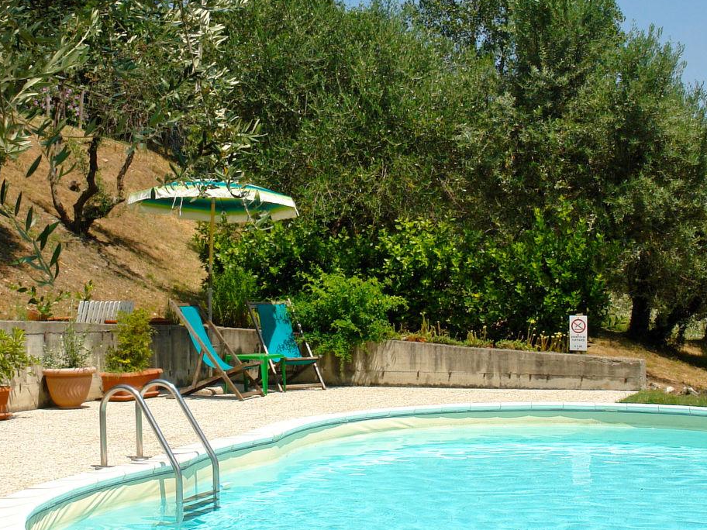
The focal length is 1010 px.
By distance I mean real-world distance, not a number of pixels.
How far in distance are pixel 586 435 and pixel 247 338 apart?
206 inches

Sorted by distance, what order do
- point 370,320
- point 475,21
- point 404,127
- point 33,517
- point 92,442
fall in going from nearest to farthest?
1. point 33,517
2. point 92,442
3. point 370,320
4. point 404,127
5. point 475,21

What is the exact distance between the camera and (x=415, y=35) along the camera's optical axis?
2113 cm

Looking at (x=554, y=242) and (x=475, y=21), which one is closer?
(x=554, y=242)

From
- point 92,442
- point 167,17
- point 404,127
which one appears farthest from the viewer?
point 404,127

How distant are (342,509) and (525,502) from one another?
155 centimetres

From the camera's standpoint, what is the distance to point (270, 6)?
1985cm

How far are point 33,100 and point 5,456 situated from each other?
6.02 meters

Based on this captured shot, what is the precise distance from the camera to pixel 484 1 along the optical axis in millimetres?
34414

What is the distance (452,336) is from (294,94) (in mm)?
5687

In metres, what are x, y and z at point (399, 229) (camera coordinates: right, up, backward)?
(0.71, 0.58, -16.23)

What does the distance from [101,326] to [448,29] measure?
29.5 meters

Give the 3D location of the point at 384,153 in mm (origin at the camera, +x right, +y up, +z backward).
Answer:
(502, 1897, -17166)

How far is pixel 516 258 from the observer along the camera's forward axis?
15.9 metres

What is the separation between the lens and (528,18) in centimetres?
2013

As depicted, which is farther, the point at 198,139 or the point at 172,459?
the point at 172,459

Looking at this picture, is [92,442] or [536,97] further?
[536,97]

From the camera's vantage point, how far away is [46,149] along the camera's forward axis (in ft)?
8.54

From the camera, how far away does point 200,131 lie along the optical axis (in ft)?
13.1

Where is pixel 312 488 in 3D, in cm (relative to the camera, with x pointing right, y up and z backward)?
(-36, -188, -868)

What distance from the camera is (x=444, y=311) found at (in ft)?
52.8

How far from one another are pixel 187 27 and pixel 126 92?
679 mm

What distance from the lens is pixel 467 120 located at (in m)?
19.5
